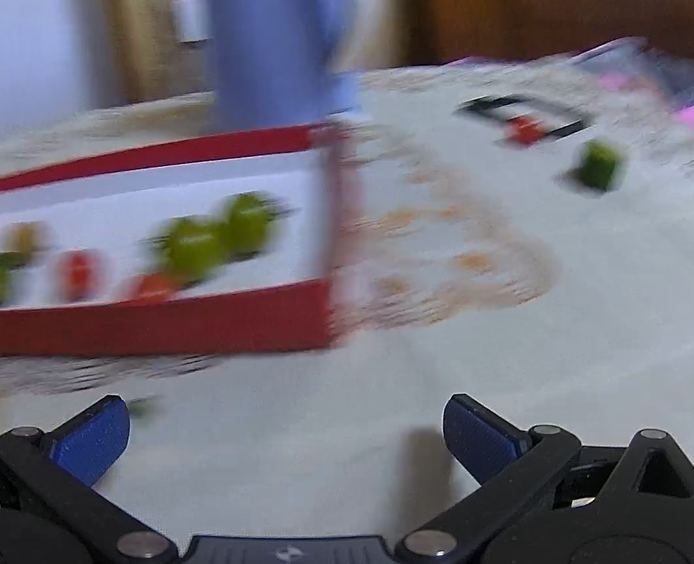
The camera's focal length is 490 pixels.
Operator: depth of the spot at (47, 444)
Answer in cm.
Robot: It's about 8.1cm away.
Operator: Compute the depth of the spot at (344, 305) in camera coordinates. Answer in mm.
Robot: The spot at (344, 305) sits about 229mm away.
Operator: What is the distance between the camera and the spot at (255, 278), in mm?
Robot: 248mm or so.
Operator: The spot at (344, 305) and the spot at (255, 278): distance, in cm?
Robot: Straight line: 5.1cm.
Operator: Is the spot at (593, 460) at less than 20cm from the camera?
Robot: yes
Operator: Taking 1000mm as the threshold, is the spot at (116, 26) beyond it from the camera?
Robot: no
